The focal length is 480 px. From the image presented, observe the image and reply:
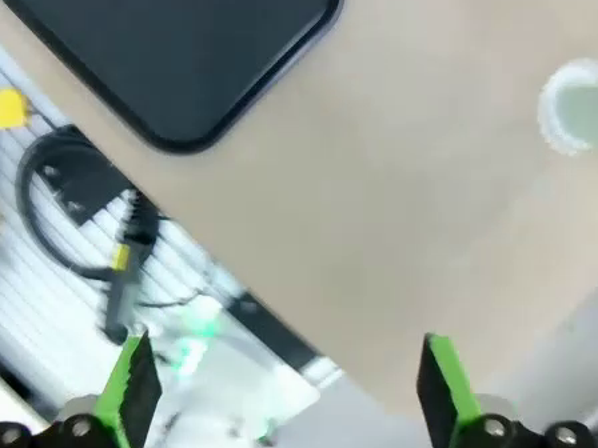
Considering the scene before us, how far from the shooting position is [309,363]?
70.4 centimetres

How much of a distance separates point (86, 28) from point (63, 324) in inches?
19.54

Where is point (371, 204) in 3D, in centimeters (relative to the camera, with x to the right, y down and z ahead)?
(7.5, -2.0, 49.3)

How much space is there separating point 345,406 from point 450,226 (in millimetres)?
1254

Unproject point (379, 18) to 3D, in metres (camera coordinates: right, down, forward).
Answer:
(0.079, -0.198, 0.433)

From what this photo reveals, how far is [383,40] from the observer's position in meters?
0.440

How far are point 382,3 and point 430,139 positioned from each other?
143 mm

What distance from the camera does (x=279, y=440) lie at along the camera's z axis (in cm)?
165.0

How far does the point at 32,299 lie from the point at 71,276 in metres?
0.097

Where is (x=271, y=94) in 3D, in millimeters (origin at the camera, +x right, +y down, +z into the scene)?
(-26, -127, 461)

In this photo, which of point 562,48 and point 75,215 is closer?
point 562,48

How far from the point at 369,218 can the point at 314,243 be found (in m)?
0.063

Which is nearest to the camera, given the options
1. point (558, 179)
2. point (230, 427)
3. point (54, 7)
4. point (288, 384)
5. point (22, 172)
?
point (54, 7)

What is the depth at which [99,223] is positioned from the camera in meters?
0.659

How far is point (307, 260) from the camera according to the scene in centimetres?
51.4

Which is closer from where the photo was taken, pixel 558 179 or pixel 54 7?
pixel 54 7

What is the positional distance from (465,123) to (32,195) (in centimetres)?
60.2

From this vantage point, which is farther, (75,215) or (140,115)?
(75,215)

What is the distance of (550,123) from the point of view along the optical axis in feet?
1.501

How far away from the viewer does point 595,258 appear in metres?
0.501

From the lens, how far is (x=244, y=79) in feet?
1.489

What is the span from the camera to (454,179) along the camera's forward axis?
481 mm

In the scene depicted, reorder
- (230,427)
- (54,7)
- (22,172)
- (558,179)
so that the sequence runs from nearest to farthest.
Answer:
(54,7), (558,179), (230,427), (22,172)
